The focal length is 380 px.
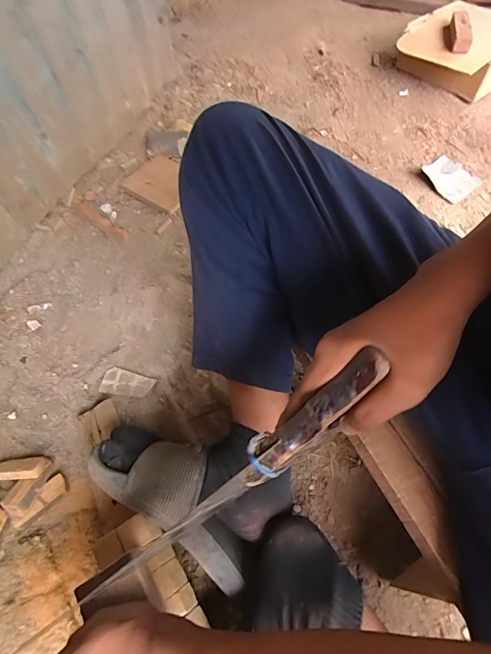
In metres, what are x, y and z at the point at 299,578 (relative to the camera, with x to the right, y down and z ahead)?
(0.051, 0.240, 0.358)

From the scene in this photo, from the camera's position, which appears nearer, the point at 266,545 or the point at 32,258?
the point at 266,545

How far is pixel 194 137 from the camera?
383 millimetres

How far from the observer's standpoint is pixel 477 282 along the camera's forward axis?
8.80 inches

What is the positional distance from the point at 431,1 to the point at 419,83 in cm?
70.6

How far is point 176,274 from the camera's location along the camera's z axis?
2.256 feet

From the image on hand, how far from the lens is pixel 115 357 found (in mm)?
588

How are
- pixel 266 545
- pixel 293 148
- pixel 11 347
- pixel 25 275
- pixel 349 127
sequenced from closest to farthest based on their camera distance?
pixel 293 148 → pixel 266 545 → pixel 11 347 → pixel 25 275 → pixel 349 127

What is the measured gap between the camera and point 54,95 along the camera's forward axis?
0.680 m

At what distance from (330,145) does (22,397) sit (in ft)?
2.741

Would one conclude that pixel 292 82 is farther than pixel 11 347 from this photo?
Yes

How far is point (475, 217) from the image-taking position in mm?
780

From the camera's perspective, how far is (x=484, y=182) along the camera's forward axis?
2.731ft

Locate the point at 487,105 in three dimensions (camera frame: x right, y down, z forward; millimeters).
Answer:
(647, -592, 1003)

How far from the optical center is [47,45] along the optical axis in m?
0.638

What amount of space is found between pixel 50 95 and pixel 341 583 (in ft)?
2.793

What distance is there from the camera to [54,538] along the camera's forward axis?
45.5 centimetres

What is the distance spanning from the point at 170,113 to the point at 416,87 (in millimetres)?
667

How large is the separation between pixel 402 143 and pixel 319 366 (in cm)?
87.3

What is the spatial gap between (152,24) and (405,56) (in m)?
0.666

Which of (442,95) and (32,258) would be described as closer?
(32,258)

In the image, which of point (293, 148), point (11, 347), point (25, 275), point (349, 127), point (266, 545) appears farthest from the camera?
point (349, 127)

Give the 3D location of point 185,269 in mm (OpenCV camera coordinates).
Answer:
(-111, -107, 694)
